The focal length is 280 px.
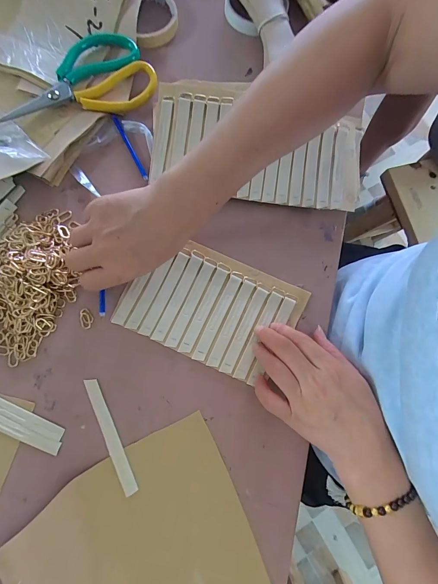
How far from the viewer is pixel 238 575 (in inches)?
10.50

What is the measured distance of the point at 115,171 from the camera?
1.126 feet

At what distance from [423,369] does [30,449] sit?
1.157 ft

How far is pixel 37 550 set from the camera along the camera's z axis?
24.6 centimetres

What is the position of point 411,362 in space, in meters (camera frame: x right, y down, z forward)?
(0.145, 0.053, 0.215)

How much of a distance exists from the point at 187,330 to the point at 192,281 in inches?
2.16

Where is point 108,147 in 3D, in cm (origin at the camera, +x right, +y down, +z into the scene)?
(-13.2, -17.3, 34.1)

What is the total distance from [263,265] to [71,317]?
0.22m

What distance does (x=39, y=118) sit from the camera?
331 millimetres

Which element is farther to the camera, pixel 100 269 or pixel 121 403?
pixel 121 403

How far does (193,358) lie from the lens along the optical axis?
0.994 feet

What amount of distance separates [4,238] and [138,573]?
0.36 meters

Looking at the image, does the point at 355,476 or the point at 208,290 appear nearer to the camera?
the point at 355,476

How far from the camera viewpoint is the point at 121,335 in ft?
0.99

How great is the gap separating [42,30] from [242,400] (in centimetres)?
50.7

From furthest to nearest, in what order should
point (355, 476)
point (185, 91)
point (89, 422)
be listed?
point (185, 91) → point (89, 422) → point (355, 476)

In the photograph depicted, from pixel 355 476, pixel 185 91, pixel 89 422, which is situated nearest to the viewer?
pixel 355 476

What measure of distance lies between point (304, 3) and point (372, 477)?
21.24 inches

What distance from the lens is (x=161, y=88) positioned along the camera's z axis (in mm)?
331

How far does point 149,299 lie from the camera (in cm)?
31.1

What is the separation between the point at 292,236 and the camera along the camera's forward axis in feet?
1.12

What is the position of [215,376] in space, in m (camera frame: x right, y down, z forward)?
(-0.003, 0.089, 0.300)

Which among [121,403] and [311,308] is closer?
[121,403]
